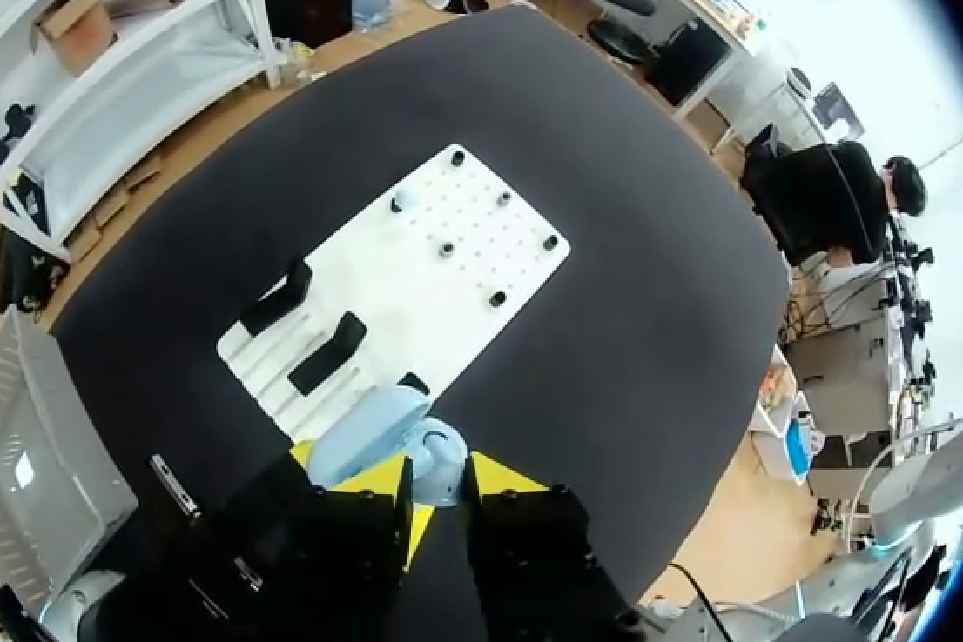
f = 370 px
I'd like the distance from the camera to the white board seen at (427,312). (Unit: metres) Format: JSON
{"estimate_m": 0.299}
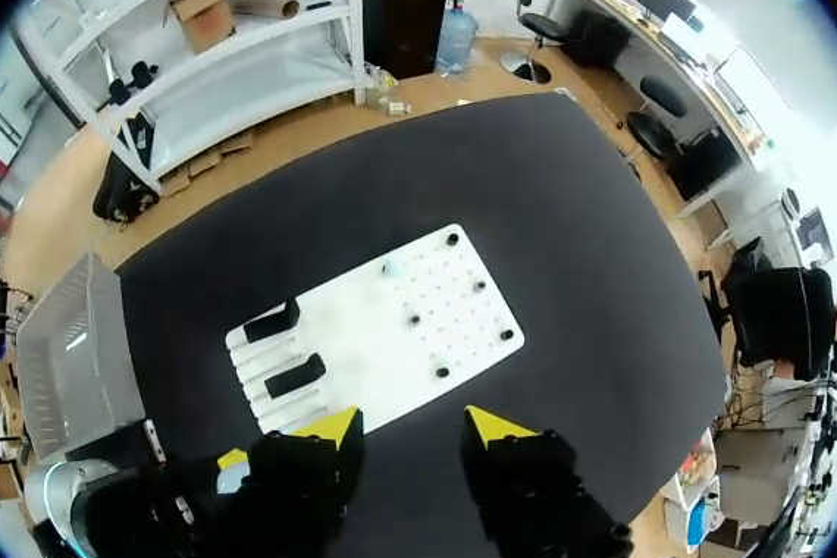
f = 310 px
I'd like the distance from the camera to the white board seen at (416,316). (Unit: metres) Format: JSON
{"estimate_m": 0.313}
